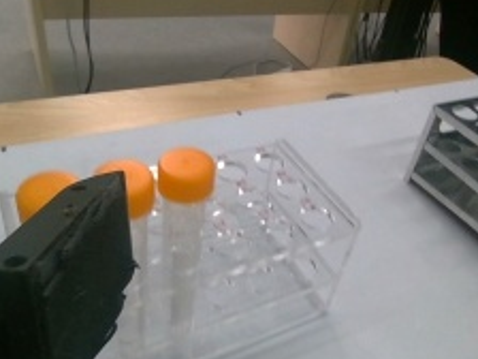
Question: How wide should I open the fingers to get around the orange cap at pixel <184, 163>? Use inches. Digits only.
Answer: 0.8

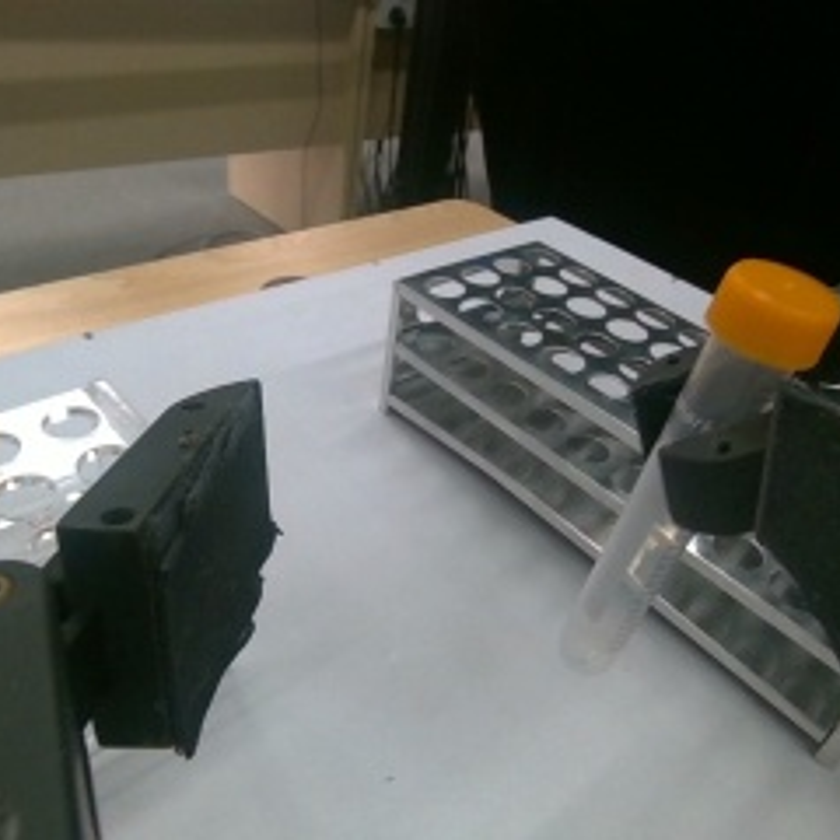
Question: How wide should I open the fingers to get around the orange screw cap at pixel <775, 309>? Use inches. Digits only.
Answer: 0.8

